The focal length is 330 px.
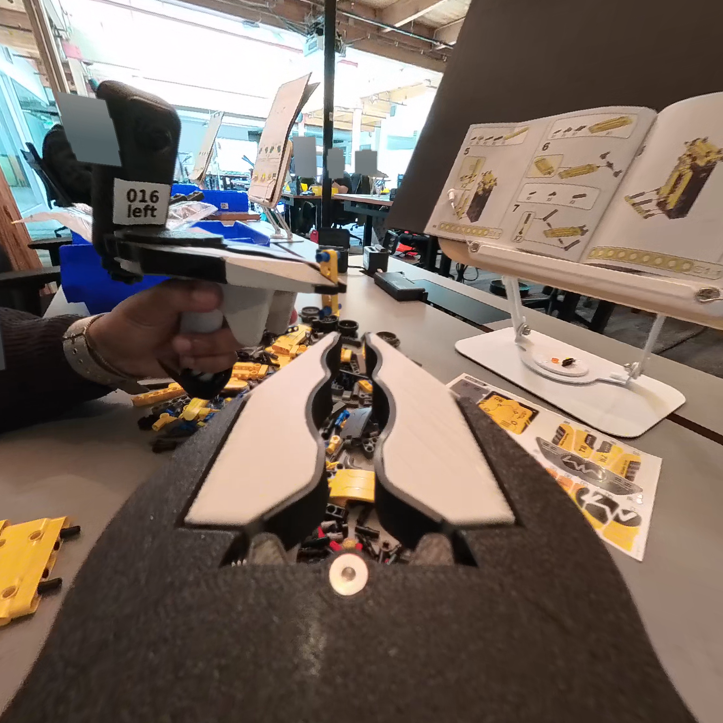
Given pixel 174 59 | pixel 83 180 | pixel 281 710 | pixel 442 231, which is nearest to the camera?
pixel 281 710

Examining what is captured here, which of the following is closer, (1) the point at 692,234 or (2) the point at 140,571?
(2) the point at 140,571

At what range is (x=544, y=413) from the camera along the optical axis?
13.25 inches

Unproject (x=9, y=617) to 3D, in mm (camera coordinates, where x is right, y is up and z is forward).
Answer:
(-170, -124, 153)

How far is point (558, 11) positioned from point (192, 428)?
53.3cm

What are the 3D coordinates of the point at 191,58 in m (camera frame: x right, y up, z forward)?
(-2.569, 4.563, 5.036)

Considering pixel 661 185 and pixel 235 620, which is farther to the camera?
pixel 661 185

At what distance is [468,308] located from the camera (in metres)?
0.618

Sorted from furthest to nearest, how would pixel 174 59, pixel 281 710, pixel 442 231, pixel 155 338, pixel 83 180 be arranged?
pixel 174 59 > pixel 83 180 > pixel 442 231 > pixel 155 338 > pixel 281 710

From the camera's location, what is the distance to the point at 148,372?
0.265m

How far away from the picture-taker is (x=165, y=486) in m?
0.069

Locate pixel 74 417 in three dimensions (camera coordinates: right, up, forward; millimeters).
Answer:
(-256, -51, 287)

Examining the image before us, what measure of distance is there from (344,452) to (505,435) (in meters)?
0.203

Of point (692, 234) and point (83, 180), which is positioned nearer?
point (692, 234)

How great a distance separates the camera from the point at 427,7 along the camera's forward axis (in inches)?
192.91

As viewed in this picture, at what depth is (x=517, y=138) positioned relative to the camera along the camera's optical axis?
1.154 ft

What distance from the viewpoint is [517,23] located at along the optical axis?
0.367 meters

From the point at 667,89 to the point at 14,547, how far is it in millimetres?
549

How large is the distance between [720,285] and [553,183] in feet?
0.521

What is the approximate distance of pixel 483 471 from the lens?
0.074 m

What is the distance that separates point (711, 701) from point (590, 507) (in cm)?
10.3

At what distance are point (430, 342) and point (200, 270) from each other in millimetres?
342

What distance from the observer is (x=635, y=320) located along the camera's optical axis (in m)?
2.824
